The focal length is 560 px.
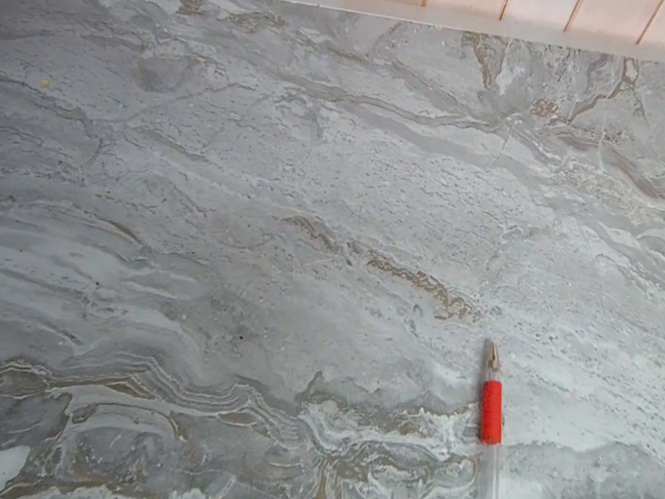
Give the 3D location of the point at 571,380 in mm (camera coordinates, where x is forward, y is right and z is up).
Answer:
(303, 136, -70)

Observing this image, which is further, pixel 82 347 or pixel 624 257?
pixel 624 257

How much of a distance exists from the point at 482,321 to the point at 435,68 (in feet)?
0.62

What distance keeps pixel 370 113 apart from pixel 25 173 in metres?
0.19

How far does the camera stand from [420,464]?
28.0 centimetres

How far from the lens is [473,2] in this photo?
46.3cm

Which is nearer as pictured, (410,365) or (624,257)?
(410,365)

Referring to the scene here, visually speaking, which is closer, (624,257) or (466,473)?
(466,473)

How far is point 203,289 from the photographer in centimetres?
31.7

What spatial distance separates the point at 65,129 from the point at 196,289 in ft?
0.40

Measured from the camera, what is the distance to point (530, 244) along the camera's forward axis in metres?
0.34

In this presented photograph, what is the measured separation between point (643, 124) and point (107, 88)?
0.38m

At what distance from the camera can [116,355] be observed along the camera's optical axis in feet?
0.98

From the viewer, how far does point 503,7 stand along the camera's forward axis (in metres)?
0.46

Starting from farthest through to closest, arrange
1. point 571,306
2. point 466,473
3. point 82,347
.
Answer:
1. point 571,306
2. point 82,347
3. point 466,473

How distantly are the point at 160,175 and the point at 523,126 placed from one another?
23.9 centimetres

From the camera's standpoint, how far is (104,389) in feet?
0.96

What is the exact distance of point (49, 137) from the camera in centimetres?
35.5

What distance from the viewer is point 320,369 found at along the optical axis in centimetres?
30.0

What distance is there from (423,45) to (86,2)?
22.5 cm

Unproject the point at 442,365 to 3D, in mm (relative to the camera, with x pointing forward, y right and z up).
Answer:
(304, 62, -59)

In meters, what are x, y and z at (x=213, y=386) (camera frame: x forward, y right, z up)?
(0.295, -0.052, -0.060)

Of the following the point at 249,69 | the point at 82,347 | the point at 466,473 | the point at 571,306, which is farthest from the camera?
the point at 249,69
